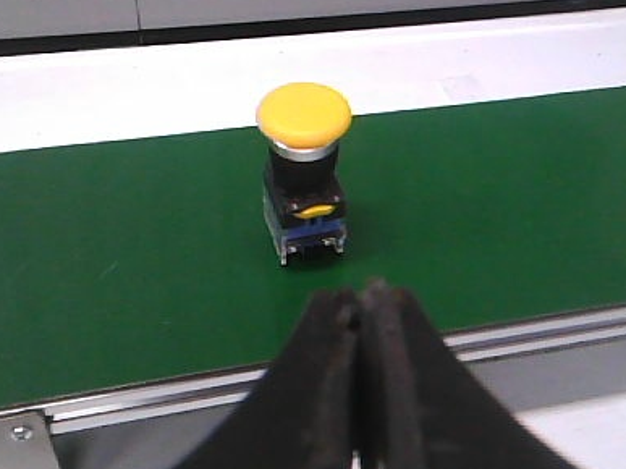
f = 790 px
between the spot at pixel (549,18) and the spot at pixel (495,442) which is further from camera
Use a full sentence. When the spot at pixel (549,18) and the spot at pixel (495,442) are compared by camera distance, the farther is the spot at pixel (549,18).
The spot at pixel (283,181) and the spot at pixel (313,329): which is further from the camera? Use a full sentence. When the spot at pixel (283,181) and the spot at pixel (313,329) are compared by camera distance, the farther is the spot at pixel (283,181).
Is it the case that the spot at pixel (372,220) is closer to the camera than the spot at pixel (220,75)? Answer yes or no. Yes
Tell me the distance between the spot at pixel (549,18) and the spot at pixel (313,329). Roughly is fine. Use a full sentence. The straight-line distance between the spot at pixel (549,18) and the spot at pixel (313,329) is 591 millimetres.
